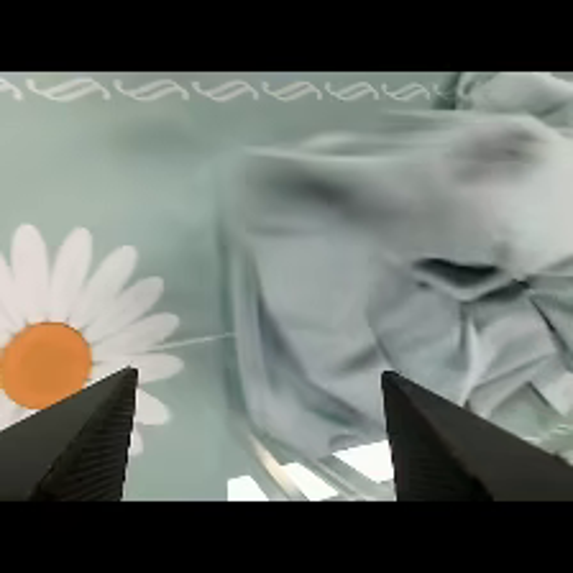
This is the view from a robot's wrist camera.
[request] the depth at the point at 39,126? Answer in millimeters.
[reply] About 244 millimeters
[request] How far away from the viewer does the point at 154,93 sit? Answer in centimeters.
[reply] About 26.5 centimeters
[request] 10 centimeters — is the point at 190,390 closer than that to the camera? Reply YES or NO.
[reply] NO
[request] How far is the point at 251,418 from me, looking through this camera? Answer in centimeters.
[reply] About 30.8 centimeters
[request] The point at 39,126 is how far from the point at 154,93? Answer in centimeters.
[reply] About 5.1 centimeters
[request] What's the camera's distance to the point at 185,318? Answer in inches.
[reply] About 11.2 inches
